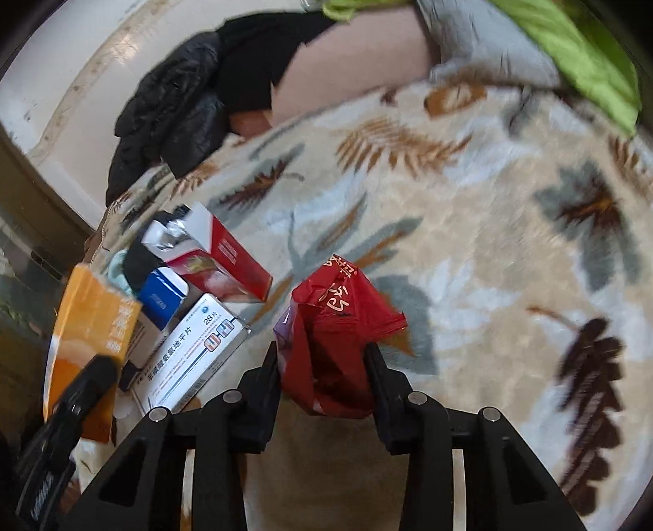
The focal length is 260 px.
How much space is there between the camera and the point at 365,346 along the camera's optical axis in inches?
4.05

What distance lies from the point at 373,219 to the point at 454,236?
0.199 ft

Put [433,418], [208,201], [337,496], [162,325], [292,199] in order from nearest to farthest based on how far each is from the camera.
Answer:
[433,418]
[337,496]
[162,325]
[292,199]
[208,201]

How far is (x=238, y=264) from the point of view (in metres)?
0.16

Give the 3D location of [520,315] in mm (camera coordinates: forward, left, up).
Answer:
(111, -110, -26)

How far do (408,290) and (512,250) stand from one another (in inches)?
3.11

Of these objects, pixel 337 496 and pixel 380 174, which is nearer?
pixel 337 496

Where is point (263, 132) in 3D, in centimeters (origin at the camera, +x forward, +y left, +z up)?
(45.6, 12.6, 27.3)

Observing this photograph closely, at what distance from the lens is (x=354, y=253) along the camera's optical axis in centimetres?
17.6

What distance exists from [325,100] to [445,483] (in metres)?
0.55

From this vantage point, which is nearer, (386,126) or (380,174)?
(380,174)

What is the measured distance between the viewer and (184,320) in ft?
0.57

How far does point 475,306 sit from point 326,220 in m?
0.13

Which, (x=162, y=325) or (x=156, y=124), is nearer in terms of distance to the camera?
(x=162, y=325)

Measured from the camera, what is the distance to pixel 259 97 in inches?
16.68

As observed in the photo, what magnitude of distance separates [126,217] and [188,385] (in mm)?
494

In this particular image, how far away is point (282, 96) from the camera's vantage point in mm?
426

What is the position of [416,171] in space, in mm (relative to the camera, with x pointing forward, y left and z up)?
(205, -79, 84)

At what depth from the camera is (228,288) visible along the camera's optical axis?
176 mm

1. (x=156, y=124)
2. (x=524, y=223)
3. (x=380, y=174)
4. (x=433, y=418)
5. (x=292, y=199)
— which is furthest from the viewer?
(x=156, y=124)

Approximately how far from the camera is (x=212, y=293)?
7.39 inches

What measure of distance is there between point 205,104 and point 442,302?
20.99 inches

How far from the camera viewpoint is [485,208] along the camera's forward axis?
0.16 meters
